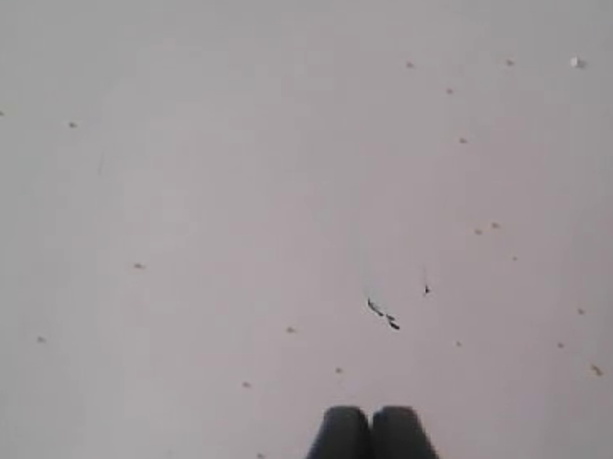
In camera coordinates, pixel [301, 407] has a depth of 11 inches.
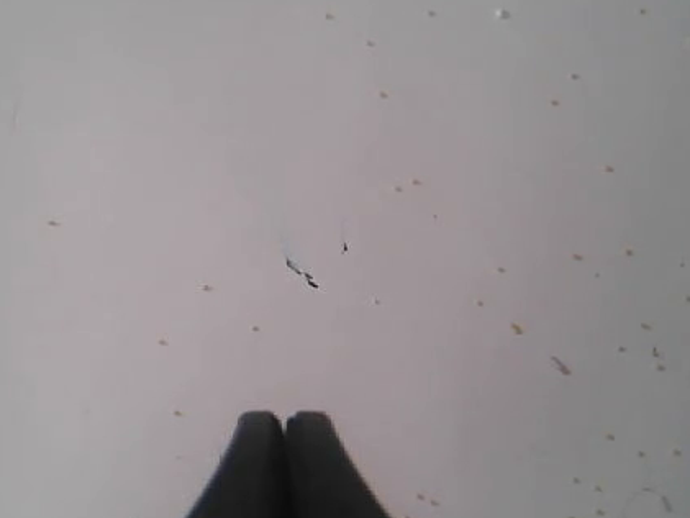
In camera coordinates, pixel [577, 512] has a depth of 11 inches.
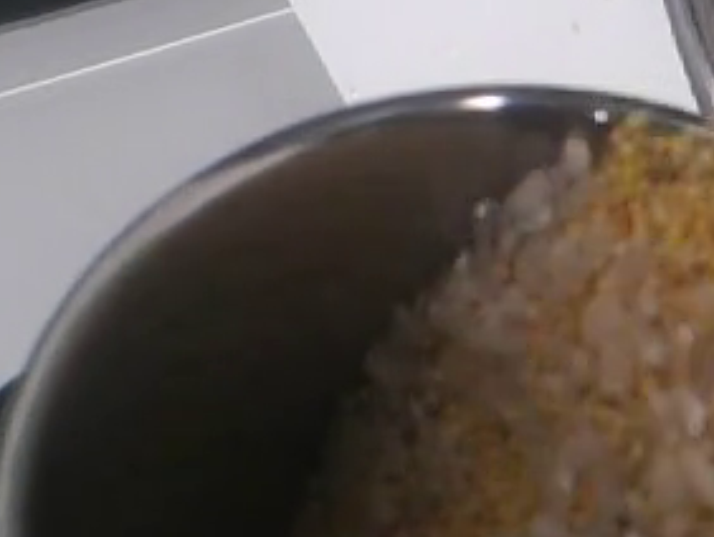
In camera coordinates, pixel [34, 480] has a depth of 4 inches.
